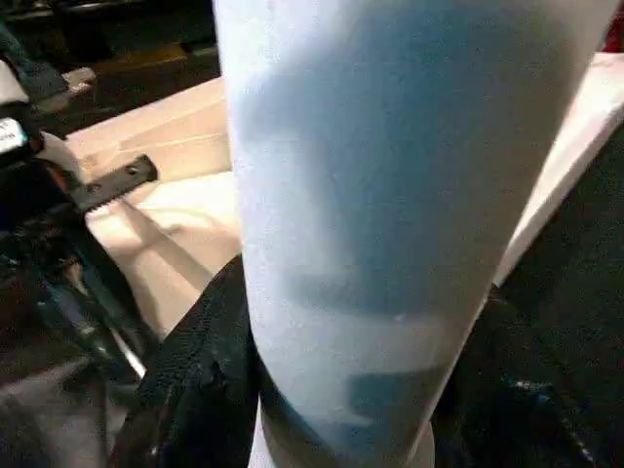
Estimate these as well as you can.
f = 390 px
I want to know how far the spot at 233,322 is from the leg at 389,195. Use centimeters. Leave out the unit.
4.1
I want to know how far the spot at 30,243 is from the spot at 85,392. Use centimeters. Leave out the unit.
7.3
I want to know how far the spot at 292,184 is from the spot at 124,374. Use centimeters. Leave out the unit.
15.9
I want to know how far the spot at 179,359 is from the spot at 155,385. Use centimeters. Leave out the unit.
0.5
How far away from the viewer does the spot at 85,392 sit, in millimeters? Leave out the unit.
169
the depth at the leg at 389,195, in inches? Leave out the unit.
1.7
